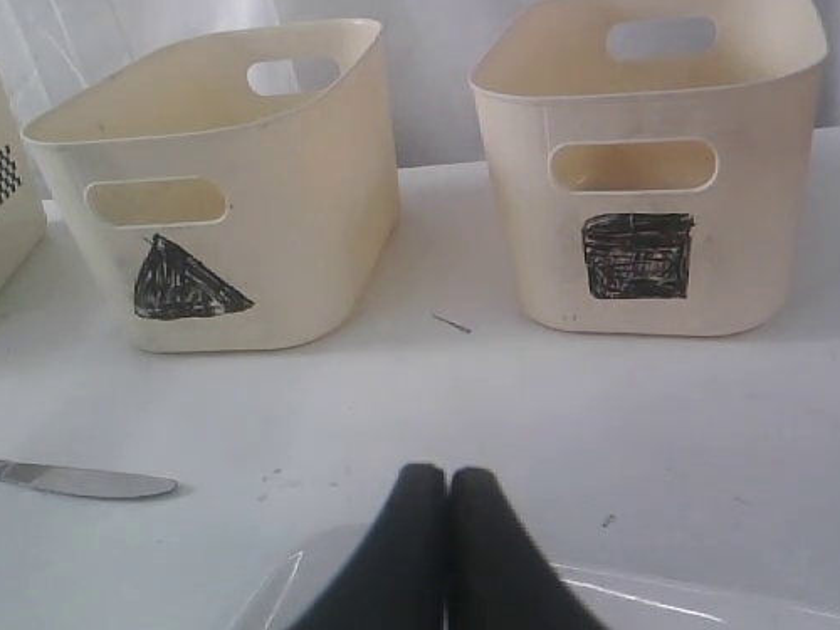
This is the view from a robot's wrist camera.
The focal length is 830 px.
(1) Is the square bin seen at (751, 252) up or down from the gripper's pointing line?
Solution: Down.
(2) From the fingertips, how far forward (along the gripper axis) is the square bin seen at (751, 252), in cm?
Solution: 33.1cm.
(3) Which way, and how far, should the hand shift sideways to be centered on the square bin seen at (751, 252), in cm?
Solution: 17.0cm right.
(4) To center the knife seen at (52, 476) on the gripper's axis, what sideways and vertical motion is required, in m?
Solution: 0.225m left, then 0.189m down.
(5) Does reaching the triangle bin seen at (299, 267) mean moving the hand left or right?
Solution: Left.
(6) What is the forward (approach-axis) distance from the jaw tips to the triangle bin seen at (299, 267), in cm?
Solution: 39.5cm.
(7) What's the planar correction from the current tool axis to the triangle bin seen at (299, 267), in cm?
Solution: 8.7cm left, then 8.5cm down.
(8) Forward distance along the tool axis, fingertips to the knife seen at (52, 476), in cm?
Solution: 32.2cm.
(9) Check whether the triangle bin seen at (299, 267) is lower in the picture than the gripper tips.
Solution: No.
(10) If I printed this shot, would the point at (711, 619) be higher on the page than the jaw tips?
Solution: No.
